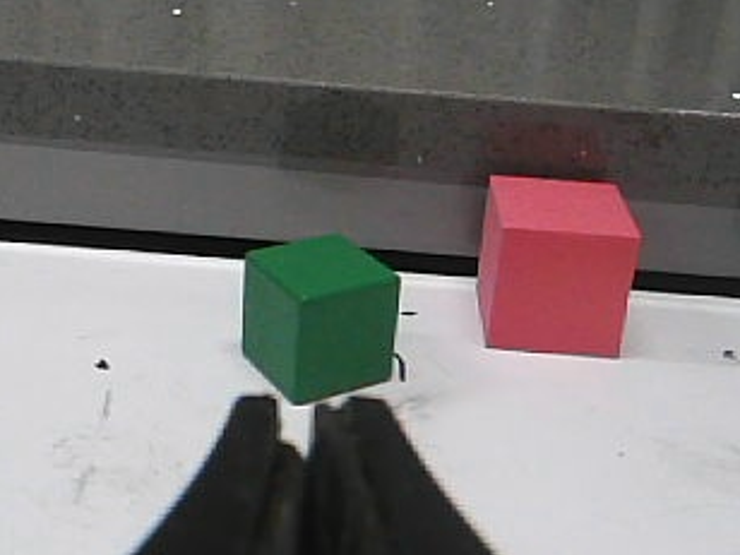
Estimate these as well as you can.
farther from lens, point (75, 383) or point (66, 248): Point (66, 248).
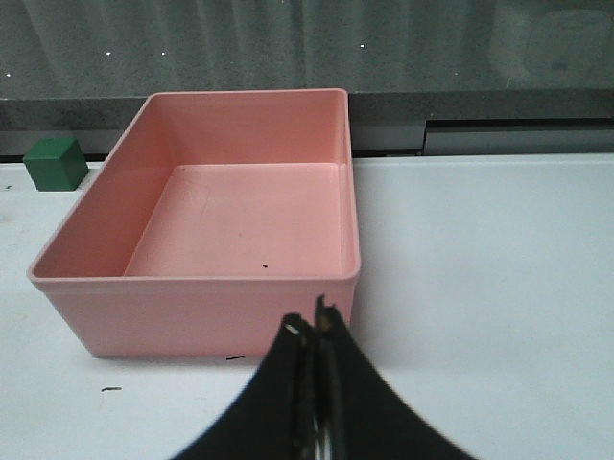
farther from lens, point (127, 86) or point (374, 340): Point (127, 86).
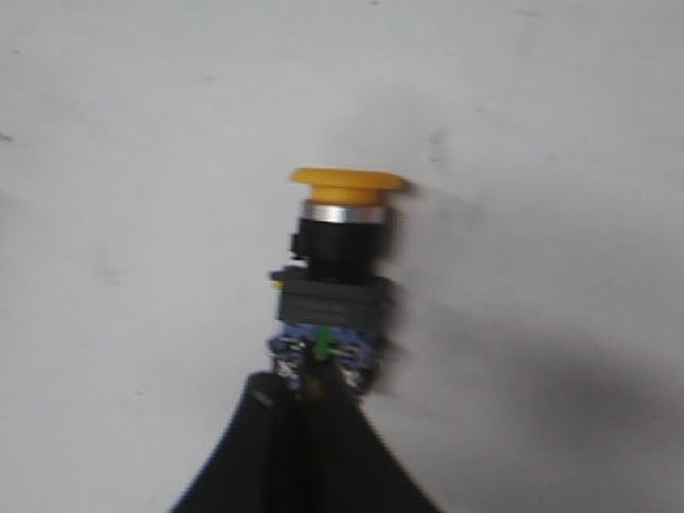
farther from lens, point (168, 38) or point (240, 502): Point (168, 38).
